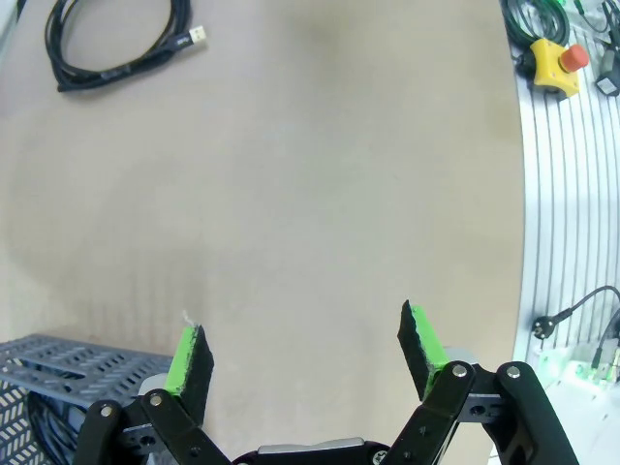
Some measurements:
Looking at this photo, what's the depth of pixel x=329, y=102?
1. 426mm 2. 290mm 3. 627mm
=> 2
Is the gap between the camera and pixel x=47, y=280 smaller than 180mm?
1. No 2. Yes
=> 1
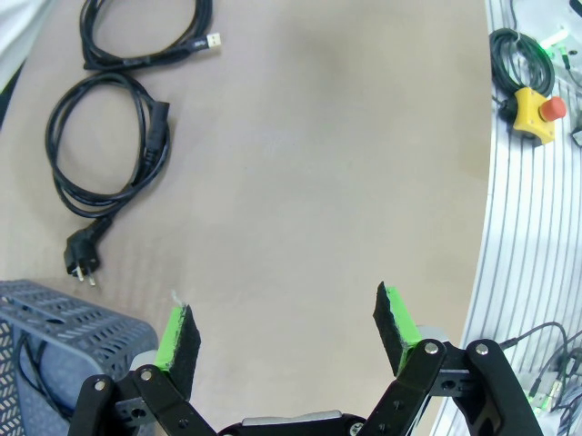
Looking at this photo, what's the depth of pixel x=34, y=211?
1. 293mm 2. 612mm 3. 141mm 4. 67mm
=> 1
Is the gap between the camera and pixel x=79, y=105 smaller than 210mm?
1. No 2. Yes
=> 1
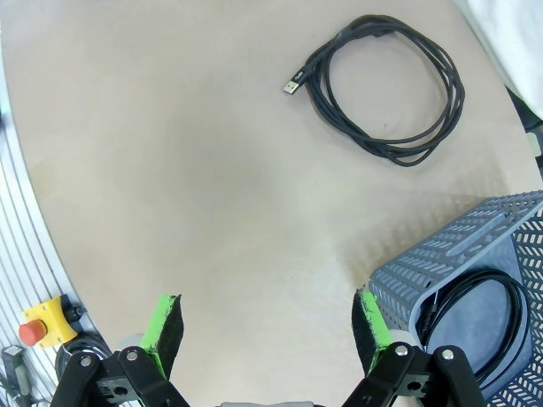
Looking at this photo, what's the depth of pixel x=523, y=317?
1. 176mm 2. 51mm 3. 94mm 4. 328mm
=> 4
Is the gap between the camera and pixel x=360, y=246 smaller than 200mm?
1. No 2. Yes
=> 1
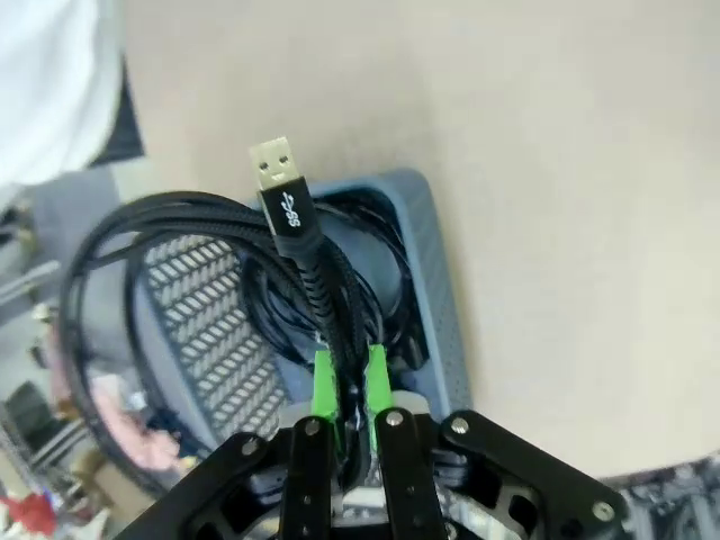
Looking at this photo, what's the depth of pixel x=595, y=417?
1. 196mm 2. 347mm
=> 2
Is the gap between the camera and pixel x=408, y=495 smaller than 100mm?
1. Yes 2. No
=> 1
